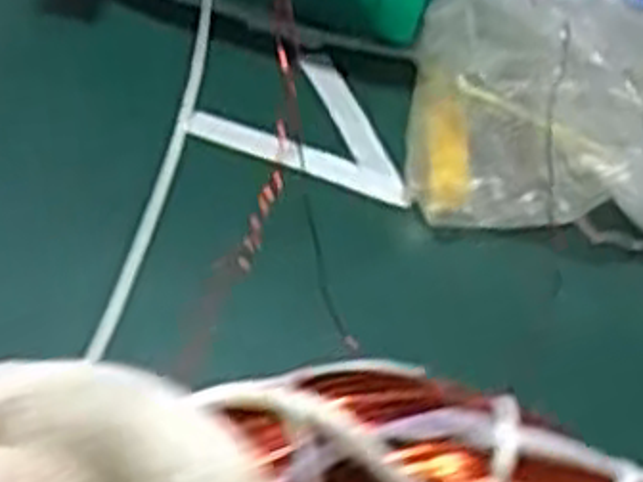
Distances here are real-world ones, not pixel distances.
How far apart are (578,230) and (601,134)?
4.4cm

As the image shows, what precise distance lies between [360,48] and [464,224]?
0.121 metres

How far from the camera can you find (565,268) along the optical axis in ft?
1.560

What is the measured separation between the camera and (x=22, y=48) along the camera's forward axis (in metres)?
0.540

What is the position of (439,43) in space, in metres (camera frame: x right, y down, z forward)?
(0.052, -0.088, 0.536)

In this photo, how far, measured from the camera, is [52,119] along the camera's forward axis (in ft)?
1.752

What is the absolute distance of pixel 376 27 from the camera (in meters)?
0.568

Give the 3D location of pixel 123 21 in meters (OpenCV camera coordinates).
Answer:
(-0.089, -0.099, 0.543)

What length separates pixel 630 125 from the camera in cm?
50.2

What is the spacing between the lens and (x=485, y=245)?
47.5 cm

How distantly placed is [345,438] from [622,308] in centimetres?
31.3

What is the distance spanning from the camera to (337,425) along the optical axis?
174 mm

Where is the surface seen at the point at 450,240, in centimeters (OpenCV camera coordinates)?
(5.0, 0.0, 47.7)

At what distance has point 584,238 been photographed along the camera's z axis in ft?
1.605

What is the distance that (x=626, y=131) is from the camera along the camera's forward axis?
0.503m
